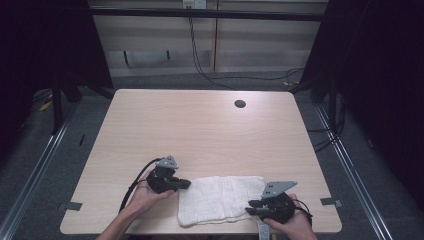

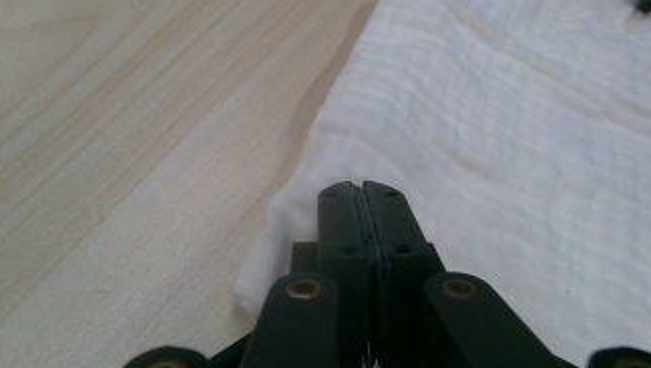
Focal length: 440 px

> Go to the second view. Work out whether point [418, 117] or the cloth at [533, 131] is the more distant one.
It would be the cloth at [533, 131].
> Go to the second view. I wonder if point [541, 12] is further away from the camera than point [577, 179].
Yes
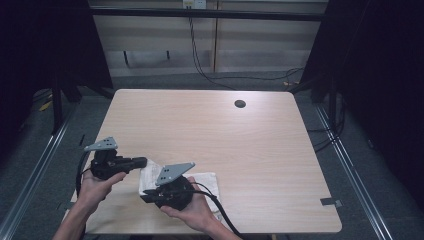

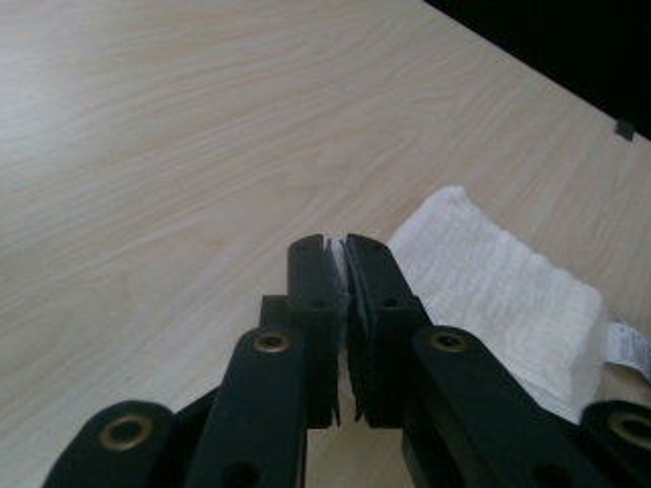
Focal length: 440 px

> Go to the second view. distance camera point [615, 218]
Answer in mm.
The depth is 145 mm.
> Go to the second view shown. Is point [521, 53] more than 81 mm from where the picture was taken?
Yes
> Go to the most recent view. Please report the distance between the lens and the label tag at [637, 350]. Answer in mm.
Roughly 297 mm from the viewpoint.
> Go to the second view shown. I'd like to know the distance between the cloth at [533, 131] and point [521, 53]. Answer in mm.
That's roughly 36 mm.
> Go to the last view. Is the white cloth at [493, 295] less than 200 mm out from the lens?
No
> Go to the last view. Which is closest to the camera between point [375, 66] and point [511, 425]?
Point [511, 425] is closer.
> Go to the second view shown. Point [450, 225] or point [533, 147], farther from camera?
I'd go with point [533, 147].
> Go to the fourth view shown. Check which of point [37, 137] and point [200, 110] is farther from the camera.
Point [200, 110], it's more distant.
